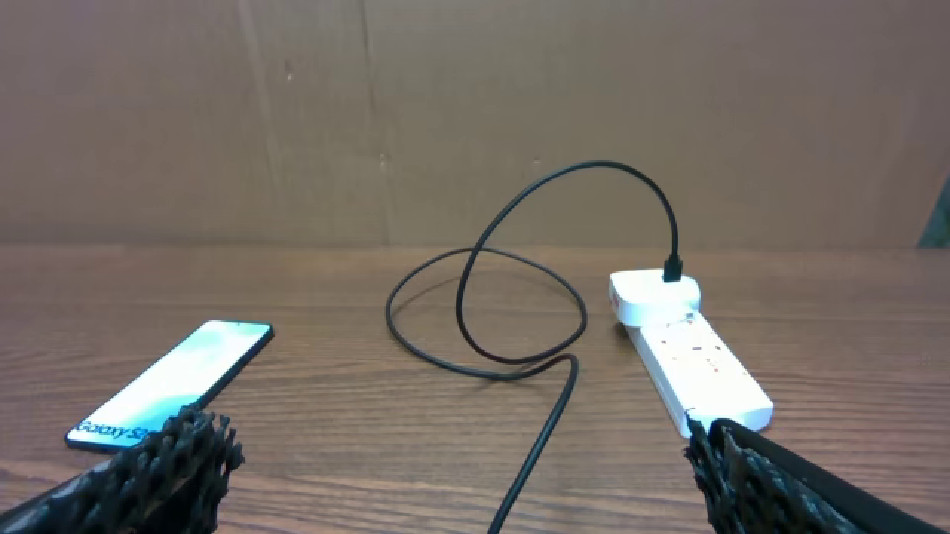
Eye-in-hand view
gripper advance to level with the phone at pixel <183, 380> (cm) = 24.2
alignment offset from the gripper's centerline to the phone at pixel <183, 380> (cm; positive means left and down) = (+23.6, +17.6)
